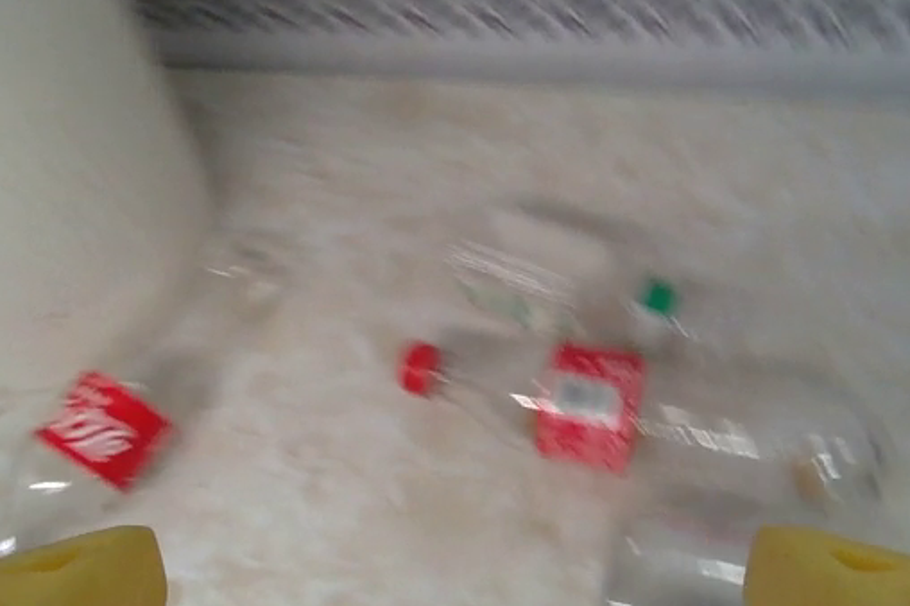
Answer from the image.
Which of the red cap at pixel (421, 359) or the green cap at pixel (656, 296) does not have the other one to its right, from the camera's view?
the green cap

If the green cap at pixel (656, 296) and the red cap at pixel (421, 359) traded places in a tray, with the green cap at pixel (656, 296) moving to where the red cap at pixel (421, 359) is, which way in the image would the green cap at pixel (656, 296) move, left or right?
left

